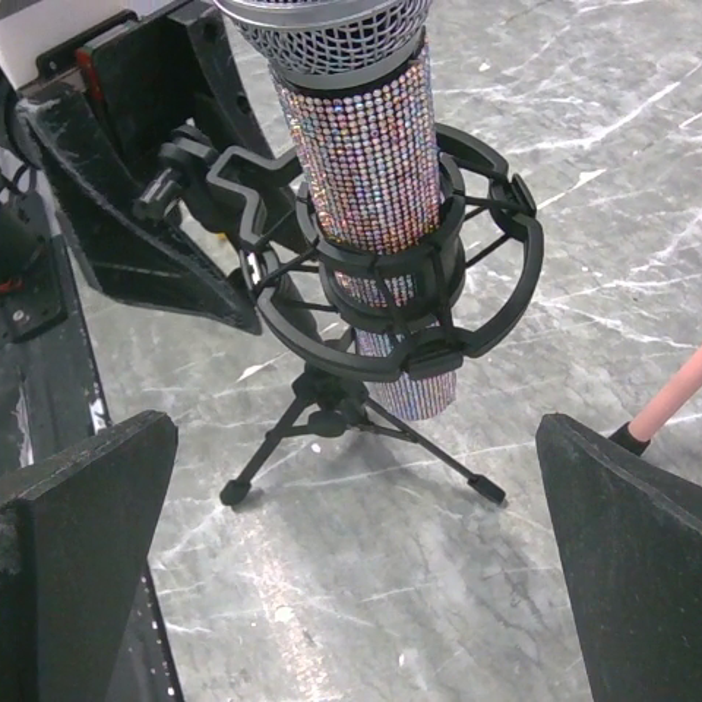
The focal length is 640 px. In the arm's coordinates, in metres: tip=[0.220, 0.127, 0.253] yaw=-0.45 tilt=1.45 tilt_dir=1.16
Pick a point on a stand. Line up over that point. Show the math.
Stand: pixel (331, 410)
Going straight down, the gripper lands at: (478, 617)
Error right in the picture ≈ -0.069 m
Error up in the picture ≈ 0.104 m
Picture right, in the arm's axes = (cos(yaw), sin(yaw)) = (cos(-0.45), sin(-0.45)) = (0.900, -0.435)
Picture up, in the arm's axes = (-sin(yaw), cos(yaw)) = (0.435, 0.900)
Move = error right × picture right + error up × picture up = -0.069 × (0.900, -0.435) + 0.104 × (0.435, 0.900) = (-0.017, 0.124) m
Target = tip + move = (0.220, 0.127) + (-0.017, 0.124) = (0.203, 0.251) m
Distance to move = √((-0.017)² + 0.124²) = 0.125 m
Lined up to begin with (within 0.02 m)? 0.125 ≥ 0.02, so no
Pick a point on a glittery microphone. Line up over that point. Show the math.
Glittery microphone: pixel (376, 160)
Going straight down, the gripper lands at: (478, 617)
Error right in the picture ≈ 0.014 m (measured parallel to the ground, though from here the point appears left of the landing spot)
Error up in the picture ≈ 0.057 m
Picture right, in the arm's axes = (cos(yaw), sin(yaw)) = (cos(-0.45), sin(-0.45)) = (0.900, -0.435)
Picture up, in the arm's axes = (-sin(yaw), cos(yaw)) = (0.435, 0.900)
Move = error right × picture right + error up × picture up = 0.014 × (0.900, -0.435) + 0.057 × (0.435, 0.900) = (0.037, 0.045) m
Target = tip + move = (0.220, 0.127) + (0.037, 0.045) = (0.257, 0.172) m
Distance to move = √(0.037² + 0.045²) = 0.058 m
Lined up to begin with (within 0.02 m)? 0.058 ≥ 0.02, so no
